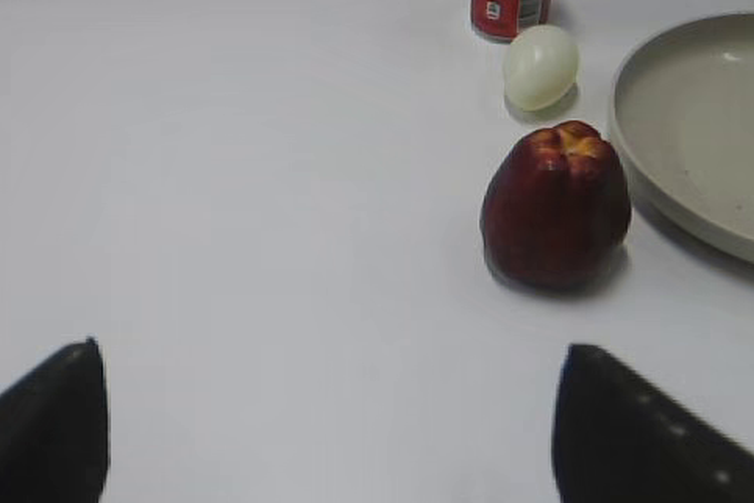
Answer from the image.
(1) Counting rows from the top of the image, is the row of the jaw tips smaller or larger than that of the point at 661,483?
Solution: smaller
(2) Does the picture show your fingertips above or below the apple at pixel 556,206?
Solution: below
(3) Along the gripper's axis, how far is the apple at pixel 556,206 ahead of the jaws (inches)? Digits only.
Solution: 9.5
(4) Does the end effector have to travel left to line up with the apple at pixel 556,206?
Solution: nope
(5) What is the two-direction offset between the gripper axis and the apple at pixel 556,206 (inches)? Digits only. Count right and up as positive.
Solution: [4.4, -2.3]
